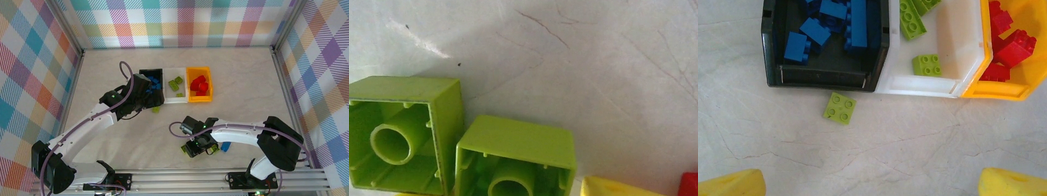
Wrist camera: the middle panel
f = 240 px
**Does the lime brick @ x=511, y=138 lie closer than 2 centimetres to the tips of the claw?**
nope

